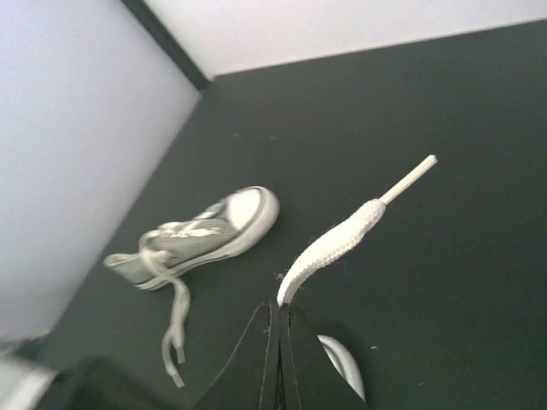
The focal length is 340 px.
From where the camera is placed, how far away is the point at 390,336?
0.31 m

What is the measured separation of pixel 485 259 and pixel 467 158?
0.12 meters

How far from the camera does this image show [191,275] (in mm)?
480

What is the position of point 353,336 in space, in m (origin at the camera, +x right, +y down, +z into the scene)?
(0.081, 0.127, 0.324)

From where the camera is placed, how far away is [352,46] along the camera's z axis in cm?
55.6

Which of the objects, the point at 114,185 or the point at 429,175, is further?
the point at 114,185

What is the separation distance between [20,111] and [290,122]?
1.471 ft

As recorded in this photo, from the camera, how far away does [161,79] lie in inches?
28.94

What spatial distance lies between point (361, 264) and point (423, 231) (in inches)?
2.82

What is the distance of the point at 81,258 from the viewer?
0.64 m

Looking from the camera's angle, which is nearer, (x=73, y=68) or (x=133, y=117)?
(x=73, y=68)

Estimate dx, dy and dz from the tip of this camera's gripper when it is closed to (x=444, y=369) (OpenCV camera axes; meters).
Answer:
(0.141, 0.102, 0.178)

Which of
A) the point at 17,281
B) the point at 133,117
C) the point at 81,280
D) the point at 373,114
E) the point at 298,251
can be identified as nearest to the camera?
the point at 298,251

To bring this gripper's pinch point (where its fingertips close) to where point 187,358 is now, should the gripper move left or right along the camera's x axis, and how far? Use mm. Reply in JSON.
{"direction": "left", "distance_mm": 104}

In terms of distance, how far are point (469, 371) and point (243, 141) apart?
45.4cm

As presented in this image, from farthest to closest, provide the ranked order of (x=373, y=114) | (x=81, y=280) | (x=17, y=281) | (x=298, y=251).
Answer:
(x=81, y=280)
(x=17, y=281)
(x=373, y=114)
(x=298, y=251)

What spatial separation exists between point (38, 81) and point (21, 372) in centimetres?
58.2

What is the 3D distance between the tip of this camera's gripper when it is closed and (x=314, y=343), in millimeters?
28

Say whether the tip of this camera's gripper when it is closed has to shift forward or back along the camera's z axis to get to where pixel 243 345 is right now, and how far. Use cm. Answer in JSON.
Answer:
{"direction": "back", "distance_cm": 2.5}

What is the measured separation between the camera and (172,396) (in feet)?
1.28

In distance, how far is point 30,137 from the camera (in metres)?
0.56

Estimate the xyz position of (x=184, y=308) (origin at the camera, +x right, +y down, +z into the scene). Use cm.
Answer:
(-11.5, 13.8, 44.9)

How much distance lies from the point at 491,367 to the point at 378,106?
33.7 cm

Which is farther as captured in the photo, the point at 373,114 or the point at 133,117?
the point at 133,117

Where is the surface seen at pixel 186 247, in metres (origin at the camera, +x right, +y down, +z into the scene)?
(-0.110, 0.054, 0.442)

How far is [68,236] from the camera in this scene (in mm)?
620

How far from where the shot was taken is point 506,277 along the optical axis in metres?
0.28
